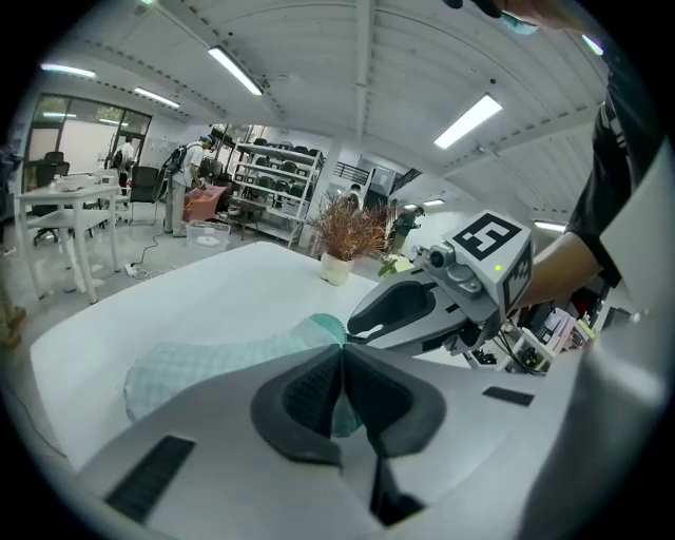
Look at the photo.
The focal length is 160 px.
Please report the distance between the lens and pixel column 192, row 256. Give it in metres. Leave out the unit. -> 1.514
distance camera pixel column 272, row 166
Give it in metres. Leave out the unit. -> 2.899
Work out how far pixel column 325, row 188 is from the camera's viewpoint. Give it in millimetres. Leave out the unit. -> 3200
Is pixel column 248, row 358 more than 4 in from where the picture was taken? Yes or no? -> yes
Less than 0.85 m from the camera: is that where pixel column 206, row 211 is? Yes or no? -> no
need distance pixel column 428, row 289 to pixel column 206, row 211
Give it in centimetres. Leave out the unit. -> 307.3
